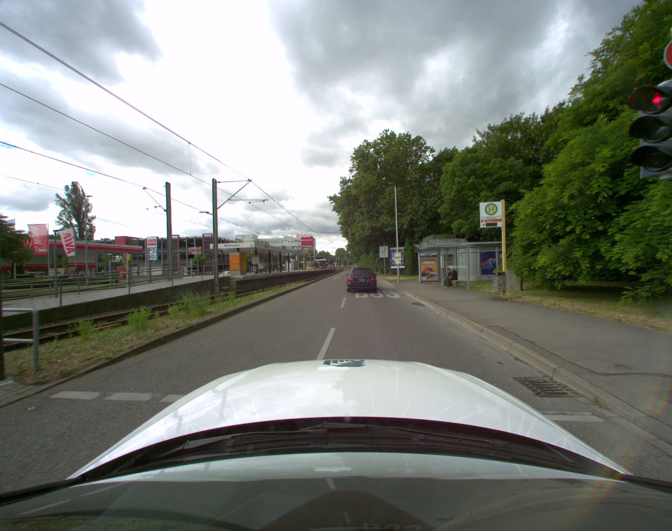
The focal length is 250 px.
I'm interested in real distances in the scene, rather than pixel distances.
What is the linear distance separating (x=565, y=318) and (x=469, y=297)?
13.1 ft

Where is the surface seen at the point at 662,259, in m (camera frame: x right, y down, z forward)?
(6.75, -0.09, 5.27)

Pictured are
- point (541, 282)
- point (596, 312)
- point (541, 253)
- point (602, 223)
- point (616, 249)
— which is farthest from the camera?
point (541, 282)

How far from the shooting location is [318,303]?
1037 centimetres

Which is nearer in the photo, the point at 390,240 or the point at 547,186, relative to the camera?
the point at 547,186

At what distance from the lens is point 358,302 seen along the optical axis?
34.5 feet

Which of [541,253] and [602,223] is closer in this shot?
[602,223]

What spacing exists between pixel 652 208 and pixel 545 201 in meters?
2.96

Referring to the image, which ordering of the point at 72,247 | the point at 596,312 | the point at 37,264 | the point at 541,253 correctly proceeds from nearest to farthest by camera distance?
1. the point at 596,312
2. the point at 541,253
3. the point at 72,247
4. the point at 37,264

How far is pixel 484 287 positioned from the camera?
1295 centimetres

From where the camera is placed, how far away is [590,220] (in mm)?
7092

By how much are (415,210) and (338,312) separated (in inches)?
1038

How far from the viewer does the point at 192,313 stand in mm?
7170

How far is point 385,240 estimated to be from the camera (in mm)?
39399

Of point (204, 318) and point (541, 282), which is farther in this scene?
point (541, 282)

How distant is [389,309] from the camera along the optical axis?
29.0 ft

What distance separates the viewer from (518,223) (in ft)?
31.9

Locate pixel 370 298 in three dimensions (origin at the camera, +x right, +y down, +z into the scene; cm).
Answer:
(141, 159, 1174)

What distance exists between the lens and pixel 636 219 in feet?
18.3

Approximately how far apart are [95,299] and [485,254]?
22297 mm

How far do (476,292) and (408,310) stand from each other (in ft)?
15.9

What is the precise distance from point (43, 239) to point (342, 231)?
36707 mm

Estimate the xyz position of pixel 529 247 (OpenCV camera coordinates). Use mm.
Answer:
(7620, -674, 10143)
